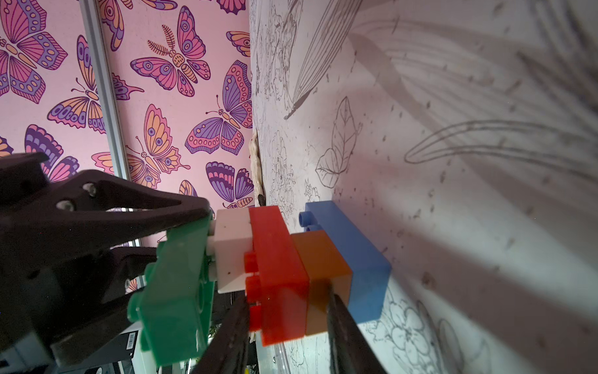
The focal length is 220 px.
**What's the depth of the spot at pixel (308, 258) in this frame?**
Approximately 0.102 meters

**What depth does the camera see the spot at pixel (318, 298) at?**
Approximately 0.095 meters

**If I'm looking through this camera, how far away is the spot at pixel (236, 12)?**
Approximately 0.608 meters

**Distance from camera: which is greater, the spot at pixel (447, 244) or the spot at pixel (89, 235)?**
The spot at pixel (89, 235)

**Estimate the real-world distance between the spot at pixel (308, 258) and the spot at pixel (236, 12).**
Approximately 0.726 meters

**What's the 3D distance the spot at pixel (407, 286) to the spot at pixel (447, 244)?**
Approximately 0.028 meters

